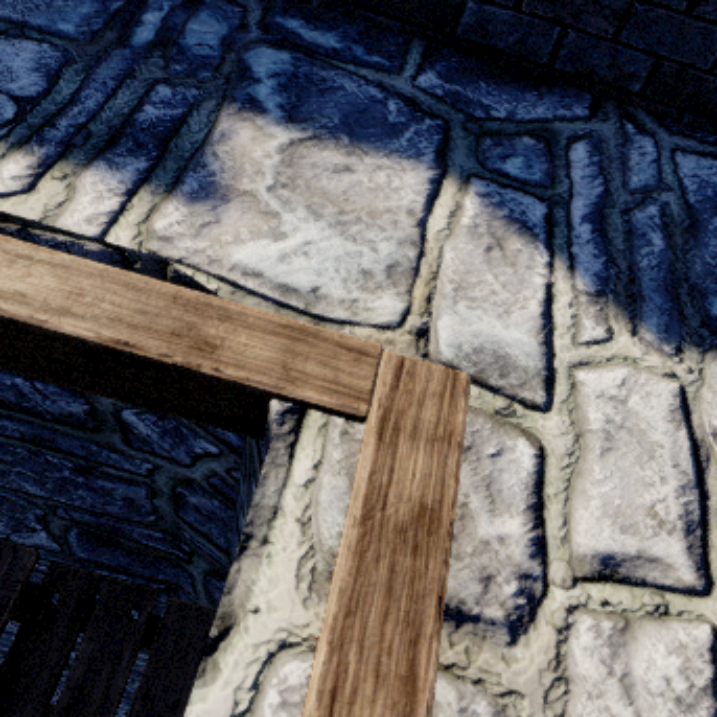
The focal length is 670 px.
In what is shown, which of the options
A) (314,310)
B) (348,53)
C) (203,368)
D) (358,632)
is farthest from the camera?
(348,53)

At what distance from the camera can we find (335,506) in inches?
54.4

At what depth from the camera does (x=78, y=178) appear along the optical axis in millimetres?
1836

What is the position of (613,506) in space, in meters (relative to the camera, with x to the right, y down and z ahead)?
(0.59, 0.35, 1.53)

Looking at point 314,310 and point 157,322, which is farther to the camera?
point 314,310

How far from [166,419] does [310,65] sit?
4.30ft

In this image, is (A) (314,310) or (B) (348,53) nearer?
(A) (314,310)

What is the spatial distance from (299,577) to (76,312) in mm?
780

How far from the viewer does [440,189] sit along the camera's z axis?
2.15 meters

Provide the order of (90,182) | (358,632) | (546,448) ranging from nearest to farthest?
1. (358,632)
2. (546,448)
3. (90,182)

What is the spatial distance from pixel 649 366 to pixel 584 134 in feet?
3.51

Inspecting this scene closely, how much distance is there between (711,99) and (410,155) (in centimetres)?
129

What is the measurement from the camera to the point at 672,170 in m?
2.51

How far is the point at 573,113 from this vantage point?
261 centimetres

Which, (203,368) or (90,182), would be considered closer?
(203,368)

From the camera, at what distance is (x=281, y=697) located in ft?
3.68

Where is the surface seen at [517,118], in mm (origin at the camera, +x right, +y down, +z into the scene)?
(563, -838, 2503)

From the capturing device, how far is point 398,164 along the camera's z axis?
85.8 inches

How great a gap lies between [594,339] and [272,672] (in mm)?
1242

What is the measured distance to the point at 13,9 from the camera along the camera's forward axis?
2254 millimetres

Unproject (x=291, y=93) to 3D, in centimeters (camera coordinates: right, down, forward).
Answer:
(-22, -85, 230)

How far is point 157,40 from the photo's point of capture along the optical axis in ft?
7.61

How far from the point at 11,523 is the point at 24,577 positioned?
71cm
